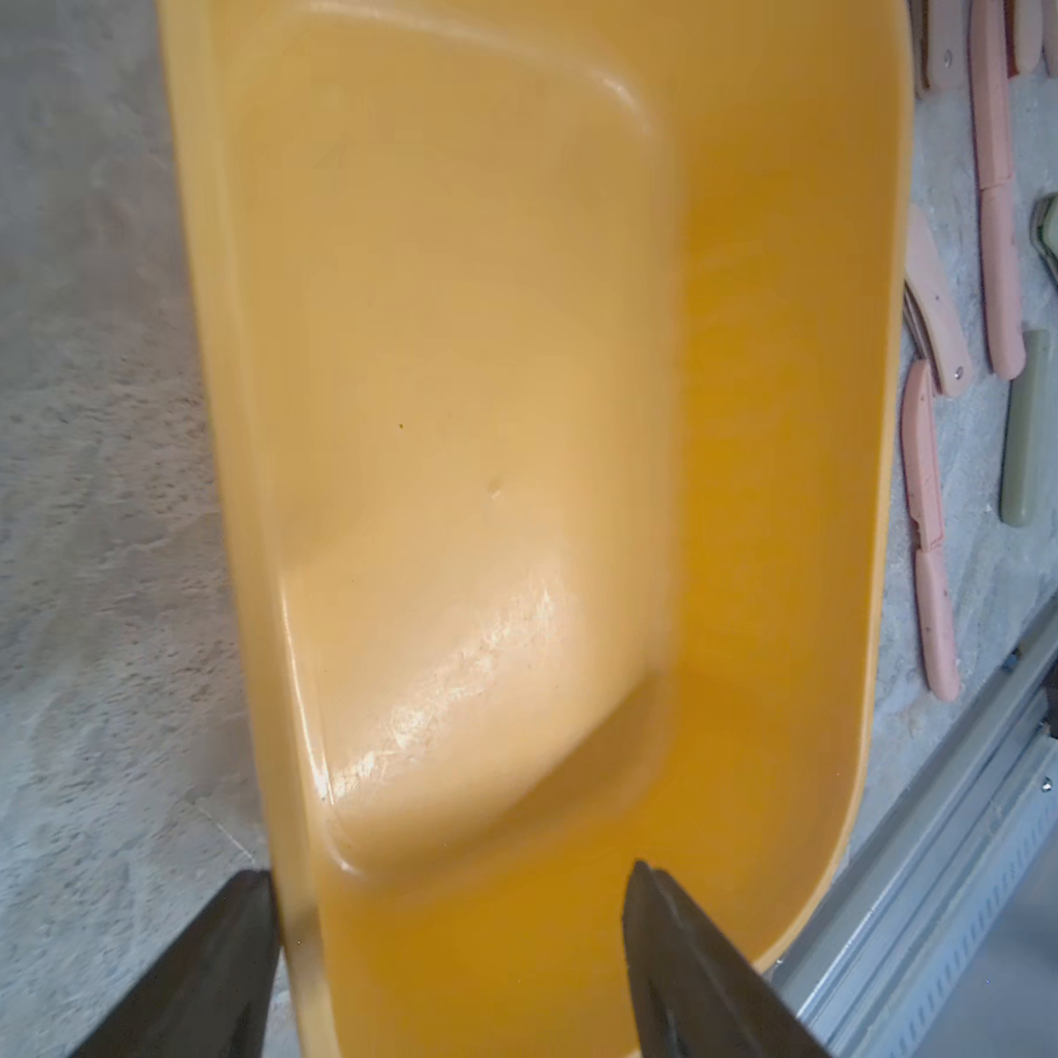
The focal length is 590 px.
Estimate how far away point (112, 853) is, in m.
0.136
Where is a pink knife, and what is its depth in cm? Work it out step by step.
Position in the image: (923, 494)
Endpoints: (911, 364), (943, 700)
Size in the image = √((943 − 911)² + (700 − 364)²) = 338 px
Actual size ≈ 16.7 cm
Depth = focal length × actual size / size in the image = 590 × 16.7 / 338 = 29.2 cm
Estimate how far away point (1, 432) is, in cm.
11.7
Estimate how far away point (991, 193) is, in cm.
27.6
